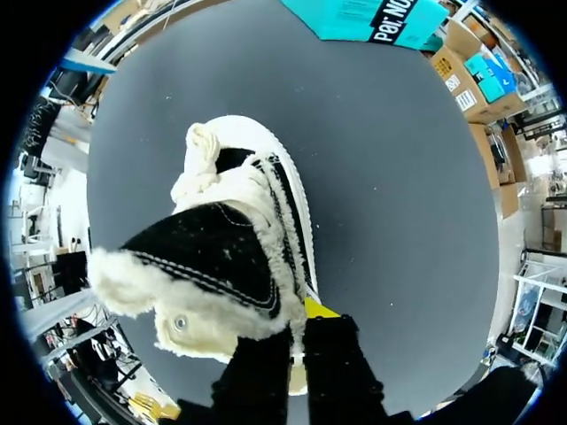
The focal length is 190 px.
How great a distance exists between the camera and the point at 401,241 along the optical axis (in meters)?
0.18

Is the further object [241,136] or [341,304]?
[341,304]

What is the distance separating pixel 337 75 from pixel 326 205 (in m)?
0.17

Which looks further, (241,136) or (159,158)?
(159,158)

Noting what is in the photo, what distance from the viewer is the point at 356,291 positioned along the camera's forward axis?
0.588 ft

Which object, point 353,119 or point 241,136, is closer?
point 241,136

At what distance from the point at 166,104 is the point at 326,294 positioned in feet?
1.05

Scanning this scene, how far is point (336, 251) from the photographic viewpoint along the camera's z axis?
178mm

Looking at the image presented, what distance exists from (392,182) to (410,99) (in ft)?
0.47

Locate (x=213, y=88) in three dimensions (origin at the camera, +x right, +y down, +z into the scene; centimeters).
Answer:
(-10.6, -17.7, 17.1)

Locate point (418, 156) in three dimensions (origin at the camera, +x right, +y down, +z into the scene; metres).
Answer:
(0.150, -0.086, 0.180)

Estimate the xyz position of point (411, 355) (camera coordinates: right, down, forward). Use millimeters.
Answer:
(169, 189, 184)

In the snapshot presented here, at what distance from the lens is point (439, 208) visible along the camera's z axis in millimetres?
182

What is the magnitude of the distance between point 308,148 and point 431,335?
305 mm

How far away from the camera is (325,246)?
0.18m

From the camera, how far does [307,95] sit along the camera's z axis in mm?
175

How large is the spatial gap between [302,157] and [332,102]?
0.268 feet

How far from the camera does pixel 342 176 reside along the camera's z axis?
17.7 cm

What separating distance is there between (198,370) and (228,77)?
39.9cm

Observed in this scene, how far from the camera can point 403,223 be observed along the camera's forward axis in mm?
180

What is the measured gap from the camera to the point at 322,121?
0.577ft
